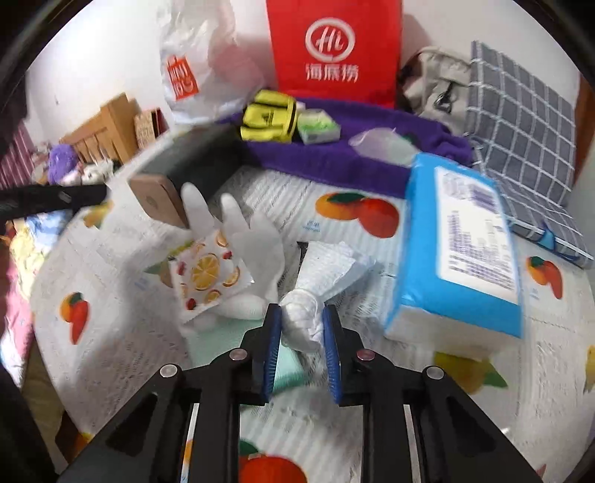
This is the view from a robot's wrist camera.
Question: For this image, determine the depth of the blue tissue pack at (457, 253).
Answer: approximately 11.0 cm

Question: Please report the distance between the lens and the point at (348, 319).
Answer: approximately 15.4 cm

Question: Can you tell how far the bunched white cloth at (320, 275) is from the camera?
Answer: approximately 13.5 cm

Question: At what distance from the camera does the fruit-print bedsheet at (335, 427) appear?
Answer: approximately 10.9 cm

Question: Which has the larger distance to the camera, the small orange-print tissue pack at (205, 275) or the point at (281, 86)?
Answer: the point at (281, 86)

